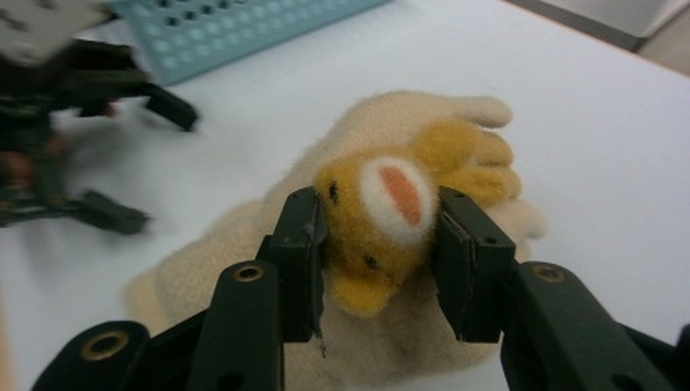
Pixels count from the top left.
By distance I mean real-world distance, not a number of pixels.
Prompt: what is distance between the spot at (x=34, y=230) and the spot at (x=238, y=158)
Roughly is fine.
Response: About 14cm.

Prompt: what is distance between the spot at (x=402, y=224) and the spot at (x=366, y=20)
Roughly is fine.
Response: About 35cm.

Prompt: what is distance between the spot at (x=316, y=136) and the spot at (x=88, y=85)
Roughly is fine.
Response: About 15cm.

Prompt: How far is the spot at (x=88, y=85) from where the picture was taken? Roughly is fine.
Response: About 23cm.

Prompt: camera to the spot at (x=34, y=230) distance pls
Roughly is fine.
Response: About 24cm.

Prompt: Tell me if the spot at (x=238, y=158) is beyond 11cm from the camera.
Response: Yep.

